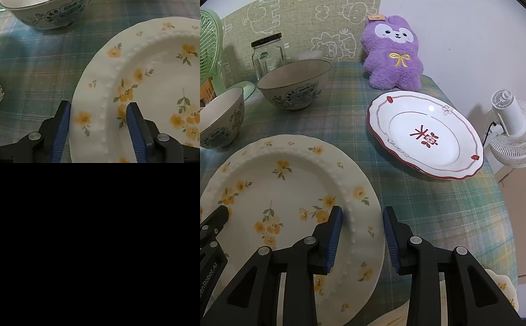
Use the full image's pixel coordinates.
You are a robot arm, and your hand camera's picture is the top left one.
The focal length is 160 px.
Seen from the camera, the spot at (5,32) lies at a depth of 22 centimeters.
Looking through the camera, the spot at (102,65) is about 13 centimeters away.
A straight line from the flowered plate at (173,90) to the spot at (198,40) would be 6 centimeters long.
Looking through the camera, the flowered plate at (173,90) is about 14 centimeters away.
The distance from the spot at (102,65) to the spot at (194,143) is 11 centimeters.
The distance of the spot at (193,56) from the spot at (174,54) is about 2 centimeters.
